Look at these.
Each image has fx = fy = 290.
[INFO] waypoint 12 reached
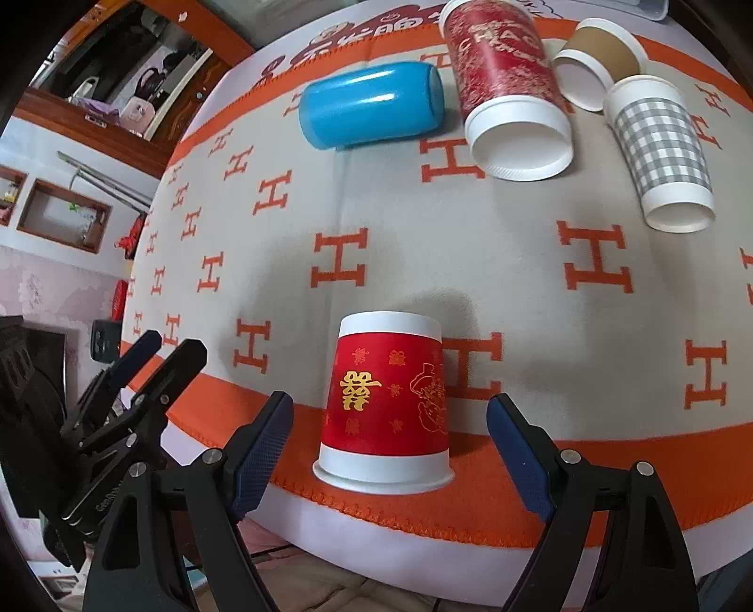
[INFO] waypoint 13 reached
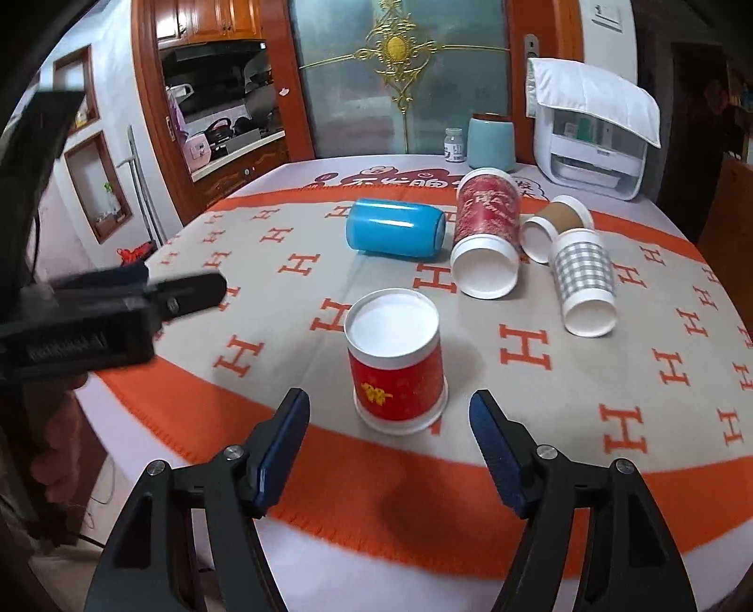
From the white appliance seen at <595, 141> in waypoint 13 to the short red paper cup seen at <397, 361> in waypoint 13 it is 25.7 inches.
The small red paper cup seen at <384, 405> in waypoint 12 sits 4.6 inches from the camera.
